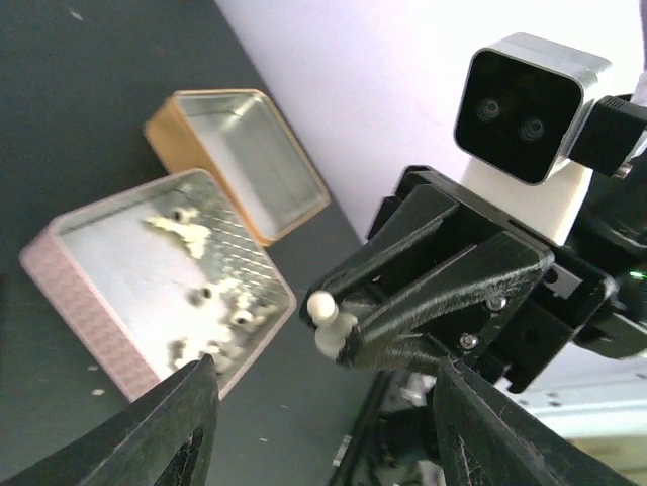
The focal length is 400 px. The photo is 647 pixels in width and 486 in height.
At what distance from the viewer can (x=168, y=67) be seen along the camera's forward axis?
0.499 m

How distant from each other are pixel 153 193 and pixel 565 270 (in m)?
0.338

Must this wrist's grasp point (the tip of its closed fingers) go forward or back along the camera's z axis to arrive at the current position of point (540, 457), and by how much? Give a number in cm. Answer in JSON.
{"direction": "back", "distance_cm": 4.2}

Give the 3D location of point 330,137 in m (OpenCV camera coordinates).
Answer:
(0.009, -0.201, 0.737)

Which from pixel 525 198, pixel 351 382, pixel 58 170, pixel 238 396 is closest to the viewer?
pixel 525 198

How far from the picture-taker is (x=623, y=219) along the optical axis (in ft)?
0.641

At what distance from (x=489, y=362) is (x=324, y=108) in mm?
638

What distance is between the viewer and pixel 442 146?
0.672 m

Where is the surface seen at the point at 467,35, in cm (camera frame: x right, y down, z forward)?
(22.0, -32.3, 60.6)

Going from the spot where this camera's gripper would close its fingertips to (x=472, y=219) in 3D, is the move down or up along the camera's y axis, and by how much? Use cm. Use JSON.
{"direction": "up", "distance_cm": 4.4}

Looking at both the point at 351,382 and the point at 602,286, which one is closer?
the point at 602,286

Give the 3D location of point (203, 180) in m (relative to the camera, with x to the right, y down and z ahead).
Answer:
(-0.123, -0.065, 0.401)

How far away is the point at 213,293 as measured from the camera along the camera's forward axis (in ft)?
1.288

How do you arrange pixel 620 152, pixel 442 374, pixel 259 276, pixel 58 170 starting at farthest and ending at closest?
pixel 259 276
pixel 58 170
pixel 620 152
pixel 442 374

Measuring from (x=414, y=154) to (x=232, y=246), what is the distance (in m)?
0.407

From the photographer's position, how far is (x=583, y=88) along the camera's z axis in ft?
0.402

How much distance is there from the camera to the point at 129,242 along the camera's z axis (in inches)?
13.72

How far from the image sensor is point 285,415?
1.341 feet

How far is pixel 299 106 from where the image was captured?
73.9 centimetres

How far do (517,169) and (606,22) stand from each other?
0.573 m

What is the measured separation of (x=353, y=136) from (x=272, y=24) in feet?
0.811

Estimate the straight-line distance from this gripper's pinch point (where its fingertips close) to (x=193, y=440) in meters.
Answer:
0.032

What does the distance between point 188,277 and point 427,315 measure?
0.306 m

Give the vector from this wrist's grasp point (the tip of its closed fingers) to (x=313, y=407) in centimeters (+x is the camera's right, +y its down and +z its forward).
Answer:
(-1.3, 14.9, 35.0)

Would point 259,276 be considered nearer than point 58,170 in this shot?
No

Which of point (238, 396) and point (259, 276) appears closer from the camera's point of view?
point (238, 396)

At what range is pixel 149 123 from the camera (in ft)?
1.354
